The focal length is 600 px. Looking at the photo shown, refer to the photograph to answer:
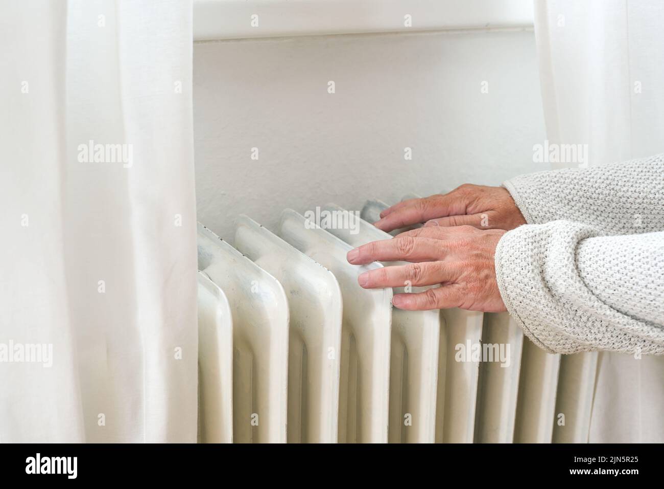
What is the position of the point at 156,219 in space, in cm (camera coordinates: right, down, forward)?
(-17, -2, 60)

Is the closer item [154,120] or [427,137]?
[154,120]

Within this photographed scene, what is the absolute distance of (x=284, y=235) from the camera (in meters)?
0.84

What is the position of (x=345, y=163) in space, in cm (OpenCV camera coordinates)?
(2, -13, 96)

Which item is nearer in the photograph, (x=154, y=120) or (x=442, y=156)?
(x=154, y=120)

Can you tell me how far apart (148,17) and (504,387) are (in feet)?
1.99

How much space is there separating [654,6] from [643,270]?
440 mm

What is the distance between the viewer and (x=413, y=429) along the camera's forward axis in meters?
0.76

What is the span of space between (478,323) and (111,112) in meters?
0.48

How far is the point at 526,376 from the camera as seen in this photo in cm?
87

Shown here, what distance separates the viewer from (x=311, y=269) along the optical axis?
0.71 meters

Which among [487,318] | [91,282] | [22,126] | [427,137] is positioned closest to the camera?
[22,126]

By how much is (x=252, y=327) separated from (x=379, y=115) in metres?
0.43

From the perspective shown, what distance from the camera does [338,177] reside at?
97 cm

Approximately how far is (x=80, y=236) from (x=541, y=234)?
19.6 inches

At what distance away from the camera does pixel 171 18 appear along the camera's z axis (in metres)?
0.57

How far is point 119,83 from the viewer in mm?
587

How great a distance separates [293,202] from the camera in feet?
3.13

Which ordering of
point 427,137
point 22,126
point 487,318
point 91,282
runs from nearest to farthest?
point 22,126, point 91,282, point 487,318, point 427,137

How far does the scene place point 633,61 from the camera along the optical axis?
86 cm

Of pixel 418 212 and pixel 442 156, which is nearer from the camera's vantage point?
pixel 418 212

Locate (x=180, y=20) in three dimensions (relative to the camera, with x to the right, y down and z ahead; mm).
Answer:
(-145, -213, 572)
